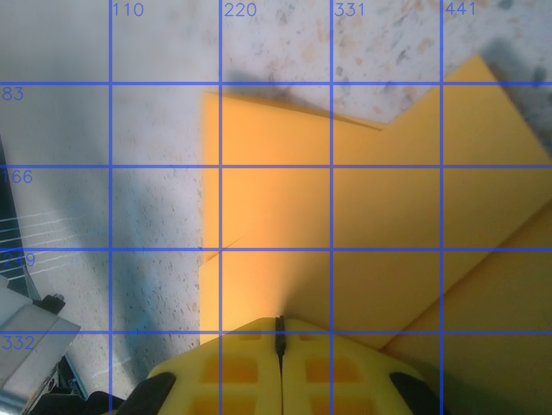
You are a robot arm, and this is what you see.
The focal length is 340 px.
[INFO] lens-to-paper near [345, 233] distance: 7.1 centimeters.
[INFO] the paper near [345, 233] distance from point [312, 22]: 4.5 centimeters.
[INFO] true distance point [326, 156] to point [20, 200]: 53.0 centimeters.
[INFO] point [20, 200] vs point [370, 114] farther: Point [20, 200].
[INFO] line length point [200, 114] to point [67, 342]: 10.1 centimeters.
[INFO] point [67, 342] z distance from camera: 12.8 centimeters.
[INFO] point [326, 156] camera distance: 7.0 centimeters.
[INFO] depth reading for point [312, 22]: 7.0 centimeters.
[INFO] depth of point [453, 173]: 5.4 centimeters.
